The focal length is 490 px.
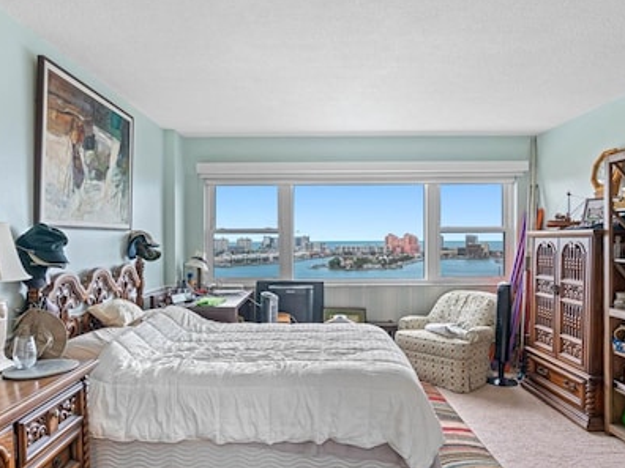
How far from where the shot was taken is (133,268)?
3921mm

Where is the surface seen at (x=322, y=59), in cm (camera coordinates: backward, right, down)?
(-299, 6, -107)

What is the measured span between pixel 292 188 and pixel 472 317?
232 centimetres

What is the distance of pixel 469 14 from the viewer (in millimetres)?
2410

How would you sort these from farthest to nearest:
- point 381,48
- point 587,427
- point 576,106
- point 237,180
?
point 237,180
point 576,106
point 587,427
point 381,48

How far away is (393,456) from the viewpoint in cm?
245

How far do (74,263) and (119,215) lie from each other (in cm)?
70

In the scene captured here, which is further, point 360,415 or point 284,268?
point 284,268

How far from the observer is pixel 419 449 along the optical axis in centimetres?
238

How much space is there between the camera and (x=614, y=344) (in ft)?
11.2

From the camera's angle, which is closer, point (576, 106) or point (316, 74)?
point (316, 74)

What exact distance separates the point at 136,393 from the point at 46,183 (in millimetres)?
1288

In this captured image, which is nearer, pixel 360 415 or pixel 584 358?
pixel 360 415

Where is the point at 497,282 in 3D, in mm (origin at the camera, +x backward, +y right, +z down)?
(-5420, 2065, 546)

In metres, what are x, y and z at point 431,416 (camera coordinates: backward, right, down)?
(-2.44, 0.60, 0.92)

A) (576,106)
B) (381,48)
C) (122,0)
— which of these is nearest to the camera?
(122,0)

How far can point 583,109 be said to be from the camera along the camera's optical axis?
4243 mm

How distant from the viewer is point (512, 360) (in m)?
4.94

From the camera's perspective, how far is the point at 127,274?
381cm

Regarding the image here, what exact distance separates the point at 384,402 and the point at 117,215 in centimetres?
245

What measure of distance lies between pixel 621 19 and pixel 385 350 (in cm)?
219

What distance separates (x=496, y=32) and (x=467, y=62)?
45cm

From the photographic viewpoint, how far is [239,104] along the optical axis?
4042 mm
